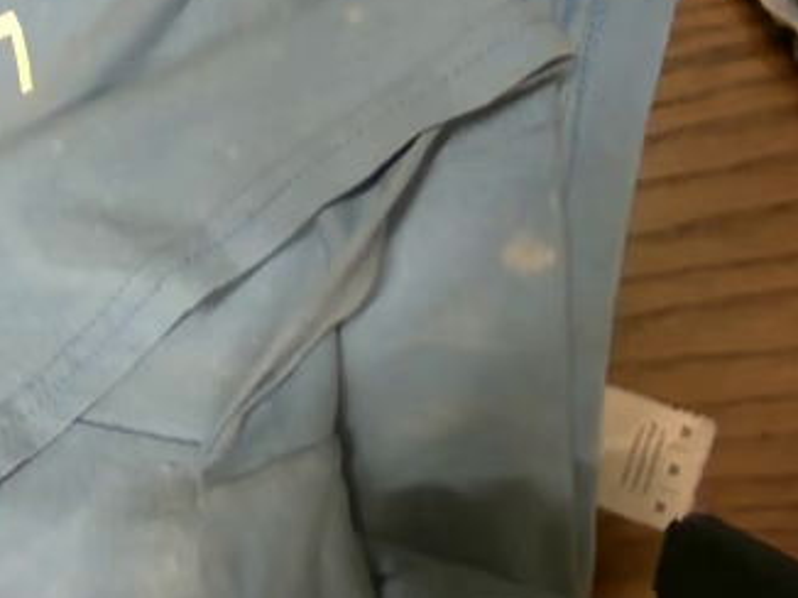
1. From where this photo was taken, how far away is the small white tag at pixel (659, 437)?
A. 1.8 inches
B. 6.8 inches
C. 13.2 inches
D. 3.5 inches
B
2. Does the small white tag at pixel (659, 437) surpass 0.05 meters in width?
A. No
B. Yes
A
